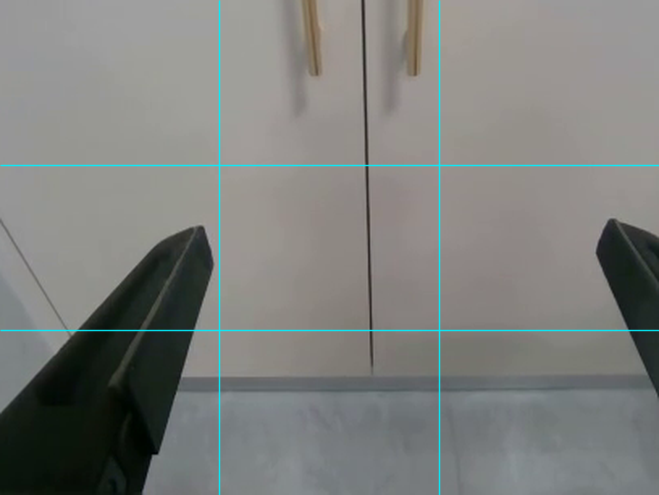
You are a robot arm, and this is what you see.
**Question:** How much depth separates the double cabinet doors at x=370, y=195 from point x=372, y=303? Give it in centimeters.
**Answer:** 10.1

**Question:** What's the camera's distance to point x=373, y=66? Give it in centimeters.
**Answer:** 43.0

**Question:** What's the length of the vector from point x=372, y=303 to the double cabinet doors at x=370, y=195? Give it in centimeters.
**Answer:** 15.3

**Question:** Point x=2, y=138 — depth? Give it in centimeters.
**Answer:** 49.0

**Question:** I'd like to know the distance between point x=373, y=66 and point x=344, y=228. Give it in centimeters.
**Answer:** 16.9

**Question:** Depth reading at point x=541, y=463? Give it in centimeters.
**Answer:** 70.8

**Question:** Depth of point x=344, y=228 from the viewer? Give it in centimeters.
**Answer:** 54.1

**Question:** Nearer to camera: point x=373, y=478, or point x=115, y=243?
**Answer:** point x=115, y=243

